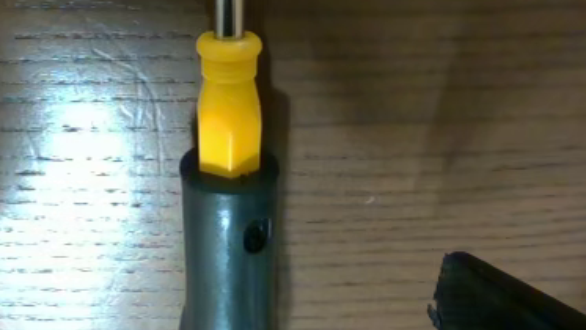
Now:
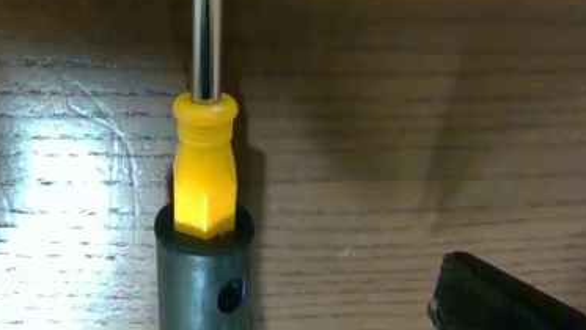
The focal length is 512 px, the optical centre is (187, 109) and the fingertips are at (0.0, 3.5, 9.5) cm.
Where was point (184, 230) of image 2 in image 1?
[210, 170]
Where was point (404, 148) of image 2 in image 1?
[430, 91]
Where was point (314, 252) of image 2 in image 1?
[340, 198]
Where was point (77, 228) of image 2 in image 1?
[103, 175]
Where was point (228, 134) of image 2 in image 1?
[252, 71]
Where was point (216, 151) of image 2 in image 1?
[240, 89]
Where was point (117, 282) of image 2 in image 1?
[143, 230]
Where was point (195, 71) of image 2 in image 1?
[218, 7]
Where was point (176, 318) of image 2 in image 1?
[202, 259]
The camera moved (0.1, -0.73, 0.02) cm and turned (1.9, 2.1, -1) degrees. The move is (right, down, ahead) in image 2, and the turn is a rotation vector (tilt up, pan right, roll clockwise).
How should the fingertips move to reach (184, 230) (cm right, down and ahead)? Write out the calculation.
Match in image 1: (210, 170)
Lens distortion: small
Without the rotation = (210, 170) rotated by (-1.9, -2.1, 1) degrees = (190, 187)
Shift in y = 187 - 230 = -43 px
Pixels from centre = 187 - 109 = 78 px
Depth = (focal length * move down - pixels from centre * move ahead) / shift = (512 * (-0.73) - 78 * 0.02) / (-43) = (-373.76 - 1.56) / (-43) = -375.32 / (-43) = 8.7 cm
Right of the camera = (x - centre x) * depth / focal length = (184 - 187) * 8.7 / 512 = -0.1 cm
Down from the camera = (y - centre y) * depth / focal length = (230 - 109) * 8.7 / 512 = 2.1 cm
From the fingertips = (right, down, depth) - fingertips = (-0.1, 2.1, 8.7) - (0.0, 3.5, 9.5) = (-0.1, -1.4, -0.8) cm
Between the fingers? maybe
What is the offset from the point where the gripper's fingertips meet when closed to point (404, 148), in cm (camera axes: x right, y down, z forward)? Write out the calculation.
Match in image 1: (430, 91)
Lens distortion: small
Without the rotation = (430, 91) rotated by (-1.9, -2.1, 1) degrees = (407, 112)
Shift in y = 112 - 148 = -36 px
Pixels from centre = 112 - 109 = 3 px
Depth = (focal length * move down - pixels from centre * move ahead) / shift = (512 * (-0.73) - 3 * 0.02) / (-36) = (-373.76 - 0.06) / (-36) = -373.82 / (-36) = 10.4 cm
Right of the camera = (x - centre x) * depth / focal length = (404 - 187) * 10.4 / 512 = 4.4 cm
Down from the camera = (y - centre y) * depth / focal length = (148 - 109) * 10.4 / 512 = 0.8 cm
From the fingertips = (right, down, depth) - fingertips = (4.4, 0.8, 10.4) - (0.0, 3.5, 9.5) = (4.4, -2.7, 0.9) cm
Between the fingers? no
